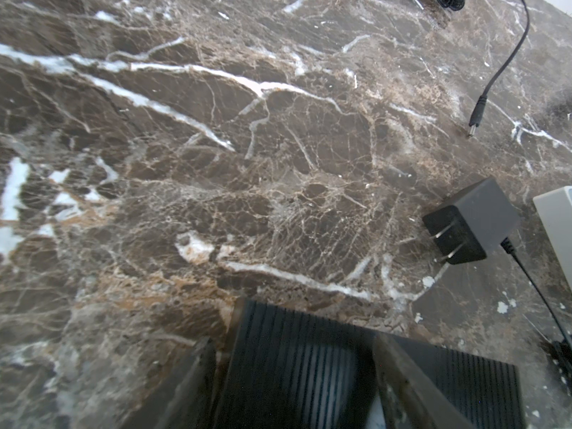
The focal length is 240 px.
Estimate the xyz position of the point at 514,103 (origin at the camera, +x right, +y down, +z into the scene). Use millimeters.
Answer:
(249, -113, 254)

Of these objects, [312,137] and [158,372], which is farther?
[312,137]

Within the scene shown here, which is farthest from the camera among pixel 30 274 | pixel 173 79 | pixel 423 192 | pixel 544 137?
pixel 544 137

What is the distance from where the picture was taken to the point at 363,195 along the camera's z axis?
0.154 meters

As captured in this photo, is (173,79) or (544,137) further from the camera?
(544,137)

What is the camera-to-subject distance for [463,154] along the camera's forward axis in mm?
199

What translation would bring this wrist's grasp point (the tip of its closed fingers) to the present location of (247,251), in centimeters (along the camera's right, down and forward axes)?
(-2.1, -3.3, 2.7)

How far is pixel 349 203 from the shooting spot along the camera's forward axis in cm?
14.9

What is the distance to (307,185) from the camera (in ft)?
0.473

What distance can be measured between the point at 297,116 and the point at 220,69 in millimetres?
54

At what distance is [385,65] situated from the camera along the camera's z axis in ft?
0.670

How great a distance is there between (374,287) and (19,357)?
0.500ft

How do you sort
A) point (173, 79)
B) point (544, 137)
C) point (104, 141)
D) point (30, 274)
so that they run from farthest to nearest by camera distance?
point (544, 137) > point (173, 79) > point (104, 141) > point (30, 274)

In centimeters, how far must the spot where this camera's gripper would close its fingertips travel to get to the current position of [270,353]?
1.3

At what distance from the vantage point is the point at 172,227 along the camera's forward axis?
115 mm

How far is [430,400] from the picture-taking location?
0.202 ft

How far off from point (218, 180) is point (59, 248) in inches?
2.73

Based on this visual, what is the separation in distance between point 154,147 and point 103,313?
0.073 m

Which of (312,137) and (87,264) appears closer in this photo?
(87,264)

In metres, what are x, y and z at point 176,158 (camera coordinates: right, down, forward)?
(-0.056, -0.027, 0.125)

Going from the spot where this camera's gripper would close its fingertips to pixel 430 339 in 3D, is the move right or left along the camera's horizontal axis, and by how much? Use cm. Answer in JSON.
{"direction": "right", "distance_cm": 8.2}

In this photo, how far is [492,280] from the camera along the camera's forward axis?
165 mm

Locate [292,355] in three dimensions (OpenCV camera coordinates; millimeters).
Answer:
(3, 47, 86)

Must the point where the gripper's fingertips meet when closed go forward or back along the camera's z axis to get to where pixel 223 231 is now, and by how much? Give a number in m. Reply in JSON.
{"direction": "forward", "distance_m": 0.027}

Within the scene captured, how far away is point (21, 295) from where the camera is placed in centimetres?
9.2

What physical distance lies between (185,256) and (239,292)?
0.030 meters

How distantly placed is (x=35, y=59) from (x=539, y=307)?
1.114 ft
